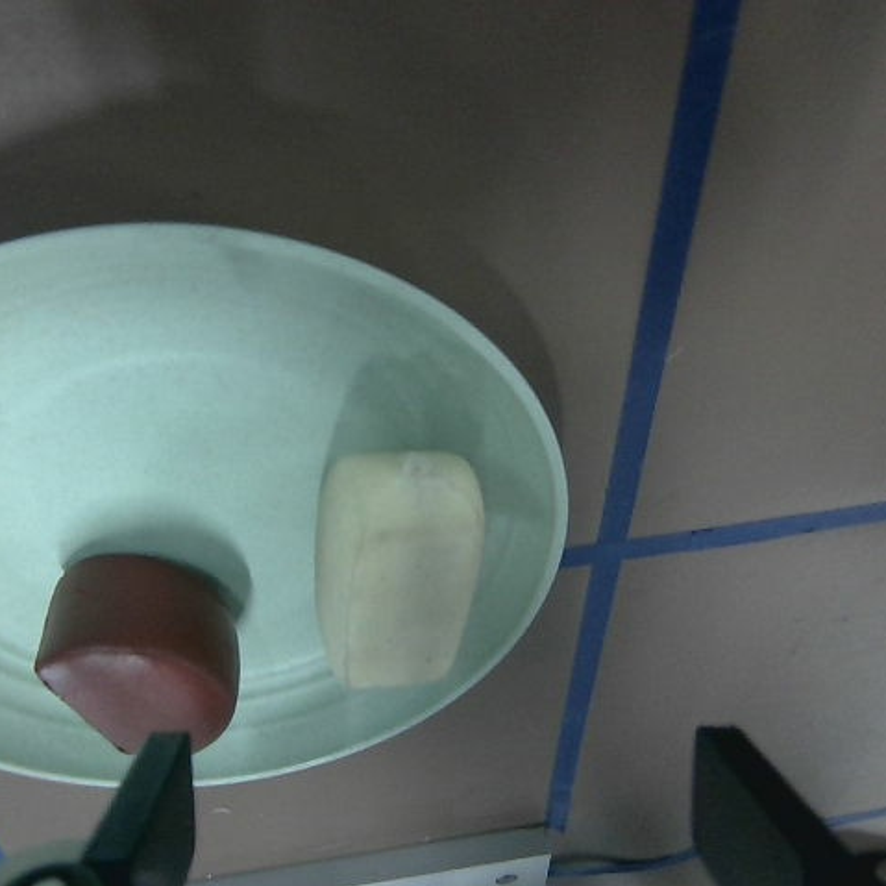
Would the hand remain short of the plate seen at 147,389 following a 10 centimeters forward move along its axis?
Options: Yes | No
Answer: No
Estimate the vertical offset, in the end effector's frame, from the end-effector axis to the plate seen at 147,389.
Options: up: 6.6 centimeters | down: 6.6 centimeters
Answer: up: 6.6 centimeters
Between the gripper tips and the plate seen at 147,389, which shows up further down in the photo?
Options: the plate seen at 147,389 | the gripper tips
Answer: the gripper tips
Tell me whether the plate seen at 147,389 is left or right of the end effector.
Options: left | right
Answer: left
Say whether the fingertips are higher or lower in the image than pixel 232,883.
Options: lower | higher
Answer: higher
